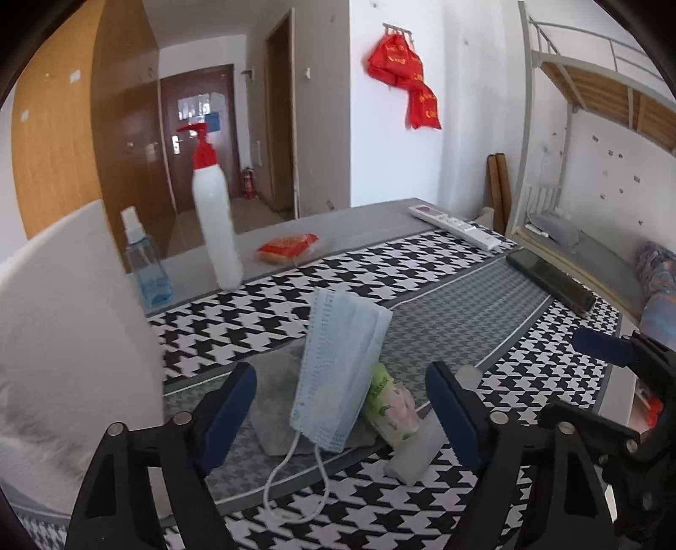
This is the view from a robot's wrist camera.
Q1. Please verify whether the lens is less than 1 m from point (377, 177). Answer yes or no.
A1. no

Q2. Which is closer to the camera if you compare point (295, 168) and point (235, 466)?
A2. point (235, 466)

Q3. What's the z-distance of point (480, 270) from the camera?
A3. 0.323 m

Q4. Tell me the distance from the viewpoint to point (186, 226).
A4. 2.562 m

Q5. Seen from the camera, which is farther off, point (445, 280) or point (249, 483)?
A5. point (445, 280)

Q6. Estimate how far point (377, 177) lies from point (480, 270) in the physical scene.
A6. 1.189 m

